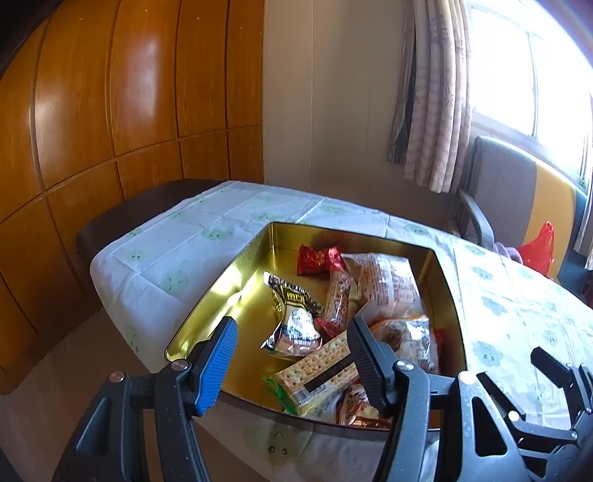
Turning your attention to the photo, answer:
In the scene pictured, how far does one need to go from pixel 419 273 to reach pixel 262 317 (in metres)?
0.257

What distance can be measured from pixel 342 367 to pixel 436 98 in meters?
1.195

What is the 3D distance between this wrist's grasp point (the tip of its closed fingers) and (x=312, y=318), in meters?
0.115

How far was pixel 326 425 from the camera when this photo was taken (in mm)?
130

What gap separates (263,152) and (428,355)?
1.827 metres

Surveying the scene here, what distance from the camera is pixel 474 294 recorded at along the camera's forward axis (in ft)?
0.999

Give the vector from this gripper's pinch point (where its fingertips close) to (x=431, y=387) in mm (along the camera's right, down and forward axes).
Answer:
(52, 12, -68)

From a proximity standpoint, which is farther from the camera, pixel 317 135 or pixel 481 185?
pixel 317 135

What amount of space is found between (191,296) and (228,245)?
0.139 metres

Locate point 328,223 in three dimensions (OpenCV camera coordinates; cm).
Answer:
(7.8, -7.7, 48.3)

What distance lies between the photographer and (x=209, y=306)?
248 mm

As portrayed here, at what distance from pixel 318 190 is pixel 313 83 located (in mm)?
797

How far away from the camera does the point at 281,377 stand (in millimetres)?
188

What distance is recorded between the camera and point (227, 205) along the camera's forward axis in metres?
0.577

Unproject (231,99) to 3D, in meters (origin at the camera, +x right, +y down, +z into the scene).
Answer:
(-0.393, -1.048, 1.194)

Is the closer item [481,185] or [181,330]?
[181,330]

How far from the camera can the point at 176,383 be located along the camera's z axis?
0.063 meters

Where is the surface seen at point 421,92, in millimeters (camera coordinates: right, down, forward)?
(634, -818, 755)

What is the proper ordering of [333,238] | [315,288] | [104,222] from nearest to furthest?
[315,288]
[333,238]
[104,222]

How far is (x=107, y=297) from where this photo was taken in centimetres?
30.9

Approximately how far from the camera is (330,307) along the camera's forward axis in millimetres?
253

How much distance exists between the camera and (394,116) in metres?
1.057

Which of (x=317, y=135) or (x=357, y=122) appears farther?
(x=317, y=135)

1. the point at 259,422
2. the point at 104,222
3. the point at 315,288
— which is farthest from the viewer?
the point at 104,222

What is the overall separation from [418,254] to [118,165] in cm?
117.9

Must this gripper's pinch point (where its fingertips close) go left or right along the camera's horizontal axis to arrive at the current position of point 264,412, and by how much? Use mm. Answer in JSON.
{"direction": "left", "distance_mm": 22}

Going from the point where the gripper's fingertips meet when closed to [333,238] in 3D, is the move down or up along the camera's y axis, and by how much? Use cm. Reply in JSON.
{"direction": "up", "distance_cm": 6.8}
